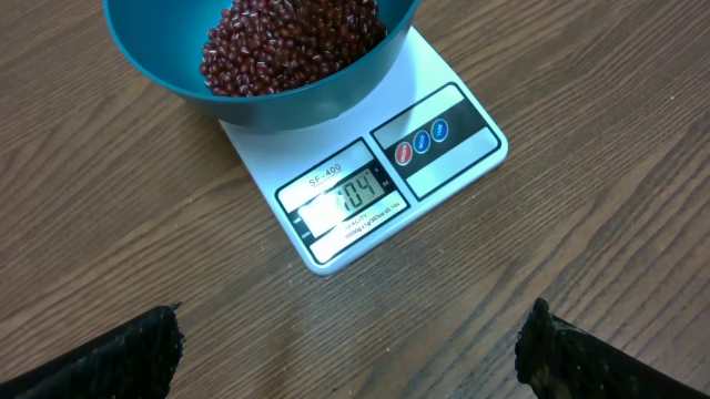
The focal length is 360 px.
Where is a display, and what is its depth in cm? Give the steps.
Position in the image: (353, 194)
Edges: (305, 223), (376, 180)
Span in pixels = sqrt((376 - 305)^2 + (223 - 180)^2) = 83 px
Real span: about 5.2 cm
Depth = focal length * real span / span in pixels = 360 * 5.2 / 83 = 22.6 cm
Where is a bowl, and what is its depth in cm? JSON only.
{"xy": [159, 28], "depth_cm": 20.9}
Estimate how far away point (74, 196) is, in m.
0.261
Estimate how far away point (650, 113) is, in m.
0.249
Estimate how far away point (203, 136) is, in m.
0.267
